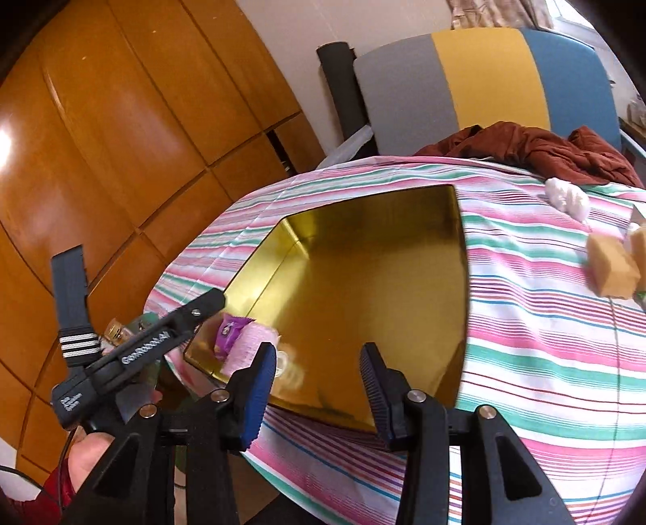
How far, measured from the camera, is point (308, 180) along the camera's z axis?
634 millimetres

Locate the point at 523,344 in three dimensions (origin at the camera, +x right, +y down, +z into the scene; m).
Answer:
(0.165, 0.050, 0.142)

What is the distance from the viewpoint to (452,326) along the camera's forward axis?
194mm

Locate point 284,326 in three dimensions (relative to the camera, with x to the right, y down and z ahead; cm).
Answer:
(-3.8, 5.2, 29.0)

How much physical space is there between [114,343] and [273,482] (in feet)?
1.300

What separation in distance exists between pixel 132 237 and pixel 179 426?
0.882 metres

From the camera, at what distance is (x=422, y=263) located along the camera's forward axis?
0.853 ft

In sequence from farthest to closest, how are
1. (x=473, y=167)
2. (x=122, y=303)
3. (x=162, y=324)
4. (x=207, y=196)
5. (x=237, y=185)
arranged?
1. (x=237, y=185)
2. (x=207, y=196)
3. (x=122, y=303)
4. (x=473, y=167)
5. (x=162, y=324)

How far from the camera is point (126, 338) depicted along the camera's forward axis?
0.366 meters

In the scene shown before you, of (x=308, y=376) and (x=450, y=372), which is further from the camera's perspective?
(x=308, y=376)

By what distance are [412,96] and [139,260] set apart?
3.864 feet

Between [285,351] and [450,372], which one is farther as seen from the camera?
[285,351]

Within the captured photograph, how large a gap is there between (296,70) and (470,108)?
99.4cm

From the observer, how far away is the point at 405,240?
0.979 ft

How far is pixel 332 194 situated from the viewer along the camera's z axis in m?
0.503

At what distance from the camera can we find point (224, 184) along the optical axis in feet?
3.120

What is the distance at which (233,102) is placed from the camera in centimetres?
89.0

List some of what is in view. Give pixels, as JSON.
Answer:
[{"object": "white wad", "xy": [565, 198]}]
